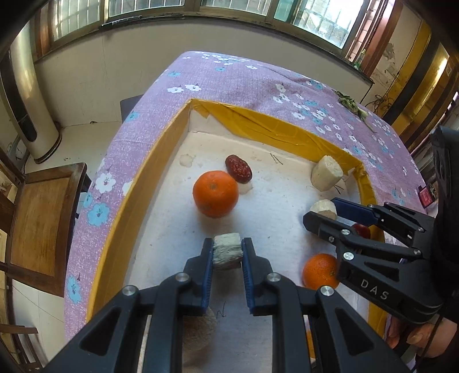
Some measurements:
Seen from the camera, in which direction would pushing the red date sideways first bring it nearer to the larger pale cylinder near x=327, y=173: left or right?
A: left
B: right

B

Poking the larger pale cylinder near x=327, y=173 so it moves away from the image's vertical centre line: left or right side?
A: left
B: right

A

If a level laser beam moves downward across the image from its top, which of the pale greyish chunk or the red date does it cross first?
A: the red date
B: the pale greyish chunk

A

For a time-of-flight sensor at the lens, would the pale greyish chunk or the larger pale cylinder near x=327, y=173 return its echo later? Select the larger pale cylinder near x=327, y=173 or the pale greyish chunk.
A: the larger pale cylinder
B: the pale greyish chunk

A

Using the usual image convention with the origin at the top-left corner, which has a smaller row index: the larger pale cylinder near x=327, y=173 or the pale greyish chunk?
A: the larger pale cylinder
B: the pale greyish chunk

A

